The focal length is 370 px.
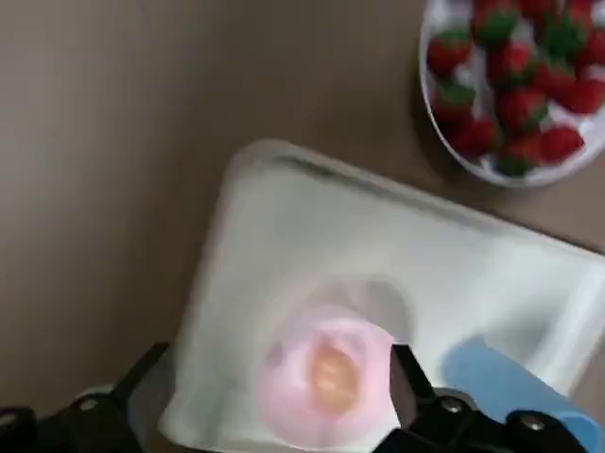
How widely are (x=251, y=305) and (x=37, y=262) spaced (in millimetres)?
153

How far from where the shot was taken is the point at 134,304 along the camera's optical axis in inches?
10.82

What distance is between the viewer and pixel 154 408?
0.399ft

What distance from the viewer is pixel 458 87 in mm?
266

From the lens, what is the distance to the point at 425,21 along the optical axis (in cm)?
25.4

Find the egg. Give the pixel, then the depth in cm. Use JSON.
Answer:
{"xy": [331, 375], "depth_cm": 30.9}

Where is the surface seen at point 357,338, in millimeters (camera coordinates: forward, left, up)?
(311, -45, -90)

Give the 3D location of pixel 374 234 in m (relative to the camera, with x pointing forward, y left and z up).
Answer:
(0.291, -0.056, -0.002)

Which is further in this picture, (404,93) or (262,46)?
(404,93)

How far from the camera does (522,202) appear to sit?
311mm

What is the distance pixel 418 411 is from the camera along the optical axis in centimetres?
10.2

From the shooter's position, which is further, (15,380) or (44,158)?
(15,380)

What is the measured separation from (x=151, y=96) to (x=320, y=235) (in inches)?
5.96

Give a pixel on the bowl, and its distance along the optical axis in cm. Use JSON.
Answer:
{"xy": [312, 397], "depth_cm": 31.0}

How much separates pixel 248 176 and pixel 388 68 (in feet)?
0.41

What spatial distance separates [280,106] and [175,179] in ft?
0.29

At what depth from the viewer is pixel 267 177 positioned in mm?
263

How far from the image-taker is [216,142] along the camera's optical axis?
0.826 ft
